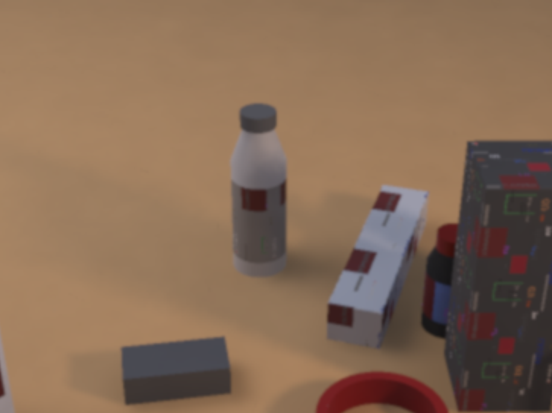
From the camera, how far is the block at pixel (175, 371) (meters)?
Maybe 0.729 meters.
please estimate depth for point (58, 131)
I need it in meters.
Looks like 1.122 meters.
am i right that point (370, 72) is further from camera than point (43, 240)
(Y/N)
Y
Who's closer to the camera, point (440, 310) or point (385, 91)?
Point (440, 310) is closer.
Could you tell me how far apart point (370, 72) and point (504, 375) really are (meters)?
It comes to 0.633 meters.
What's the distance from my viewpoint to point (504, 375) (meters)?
Roughly 0.707 meters from the viewpoint.
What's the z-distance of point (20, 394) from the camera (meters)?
Maybe 0.745 meters.
